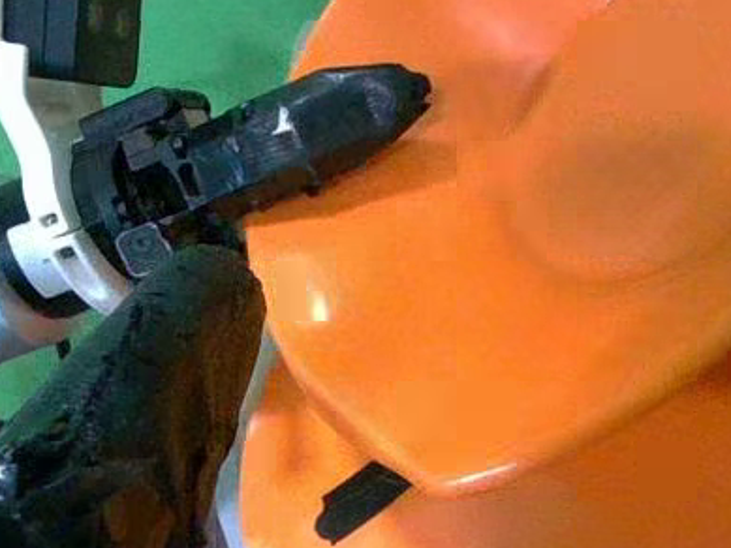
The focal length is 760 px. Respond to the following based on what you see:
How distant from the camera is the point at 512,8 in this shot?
0.220m

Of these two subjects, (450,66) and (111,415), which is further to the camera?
(450,66)

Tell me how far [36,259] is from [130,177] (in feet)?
0.141

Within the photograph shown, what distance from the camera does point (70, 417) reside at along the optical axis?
0.220ft

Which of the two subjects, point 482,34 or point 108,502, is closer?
point 108,502

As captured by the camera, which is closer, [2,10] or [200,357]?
[200,357]

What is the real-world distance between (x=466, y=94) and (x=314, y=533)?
140 millimetres

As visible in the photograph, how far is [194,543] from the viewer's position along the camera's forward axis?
0.260ft

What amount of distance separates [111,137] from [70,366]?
0.168m

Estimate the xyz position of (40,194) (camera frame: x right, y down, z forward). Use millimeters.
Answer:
(-90, -22, 223)

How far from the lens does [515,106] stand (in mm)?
223

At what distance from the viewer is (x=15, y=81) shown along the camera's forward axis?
0.221m

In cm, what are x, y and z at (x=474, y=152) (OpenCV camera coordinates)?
(3.3, -3.6, 22.6)

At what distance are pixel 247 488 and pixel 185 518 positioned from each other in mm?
193

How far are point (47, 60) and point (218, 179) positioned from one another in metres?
0.058

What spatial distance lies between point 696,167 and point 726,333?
83 mm

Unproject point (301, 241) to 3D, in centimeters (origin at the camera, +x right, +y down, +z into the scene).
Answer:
(-1.8, -1.0, 22.5)

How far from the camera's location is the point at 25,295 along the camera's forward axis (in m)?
0.254

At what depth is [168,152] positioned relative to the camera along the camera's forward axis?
0.731ft

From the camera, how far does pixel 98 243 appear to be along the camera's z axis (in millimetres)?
229

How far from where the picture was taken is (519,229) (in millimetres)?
208
